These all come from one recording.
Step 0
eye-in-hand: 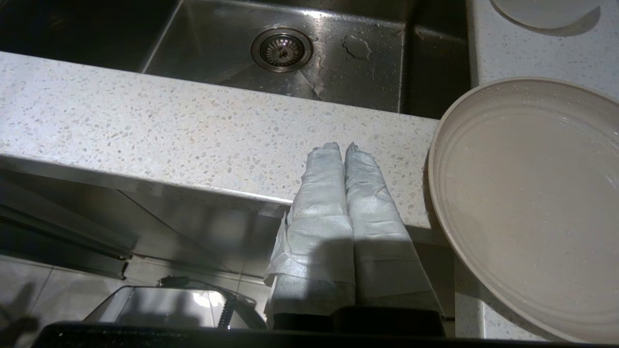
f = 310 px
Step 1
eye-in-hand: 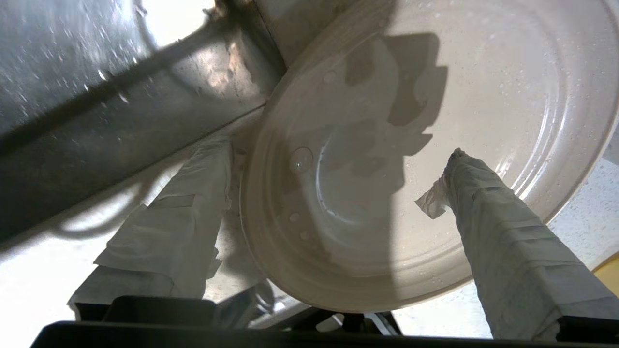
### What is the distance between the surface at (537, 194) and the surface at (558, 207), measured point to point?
1.3cm

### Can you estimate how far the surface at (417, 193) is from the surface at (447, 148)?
3.1cm

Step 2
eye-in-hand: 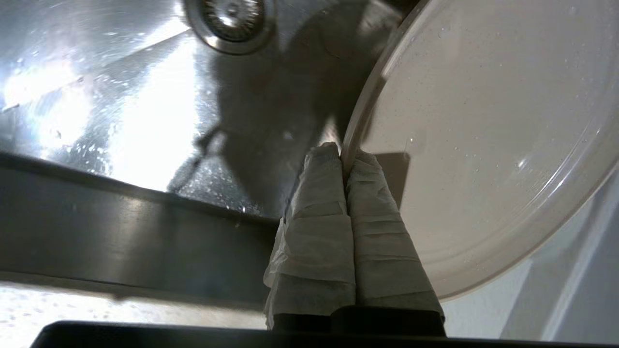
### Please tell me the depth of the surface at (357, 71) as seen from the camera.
46.1cm

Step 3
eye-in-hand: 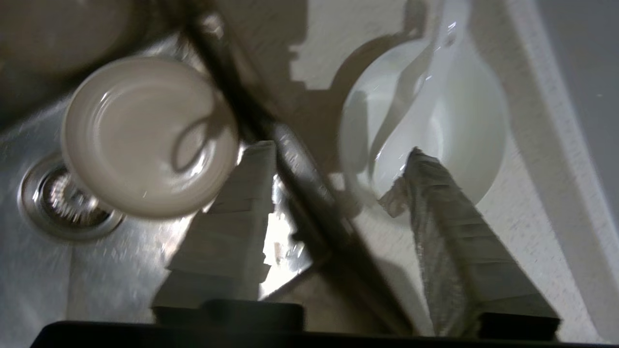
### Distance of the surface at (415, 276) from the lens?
24.9cm

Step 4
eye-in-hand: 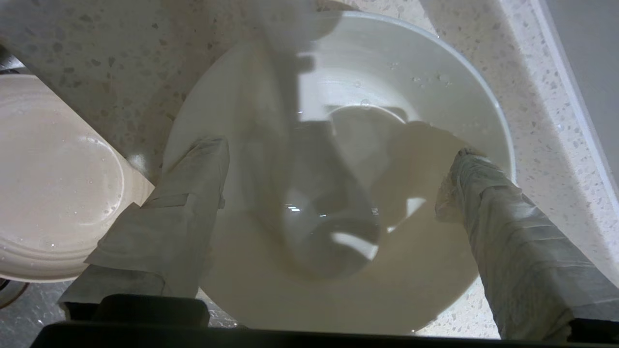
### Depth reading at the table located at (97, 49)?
12.8cm

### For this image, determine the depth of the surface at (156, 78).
13.6cm

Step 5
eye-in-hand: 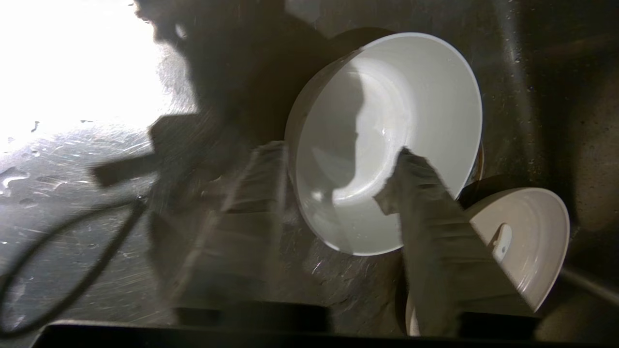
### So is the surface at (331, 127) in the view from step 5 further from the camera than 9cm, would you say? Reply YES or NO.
YES

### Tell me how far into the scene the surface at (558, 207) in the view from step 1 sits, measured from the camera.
18.8cm

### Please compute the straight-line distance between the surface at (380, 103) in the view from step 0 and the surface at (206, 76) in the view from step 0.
32.6cm

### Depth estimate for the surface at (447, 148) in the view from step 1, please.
17.6cm

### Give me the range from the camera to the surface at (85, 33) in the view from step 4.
12.6cm

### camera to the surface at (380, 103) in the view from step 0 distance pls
55.0cm

